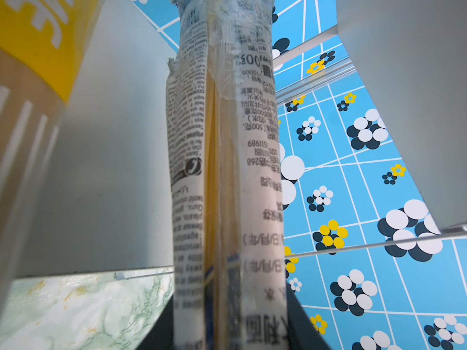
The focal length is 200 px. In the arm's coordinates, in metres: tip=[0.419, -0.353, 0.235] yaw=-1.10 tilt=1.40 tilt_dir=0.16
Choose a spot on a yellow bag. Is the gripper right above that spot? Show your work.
Yellow bag: pixel (16, 46)
Going straight down, the gripper lands at: (13, 316)
Gap right in the image ≈ -0.104 m
Gap up in the image ≈ 0.036 m
Image right, in the arm's axes = (cos(yaw), sin(yaw)) = (cos(-1.10), sin(-1.10)) = (0.454, -0.891)
Image up, in the arm's axes = (-sin(yaw), cos(yaw)) = (0.891, 0.454)
Move = gap right × image right + gap up × image up = -0.104 × (0.454, -0.891) + 0.036 × (0.891, 0.454) = (-0.015, 0.109) m
New position = tip + move = (0.419, -0.353) + (-0.015, 0.109) = (0.404, -0.244) m
Length of the move = √((-0.015)² + 0.109²) = 0.110 m
Lined up (within 0.02 m)? 0.110 ≥ 0.02, so no
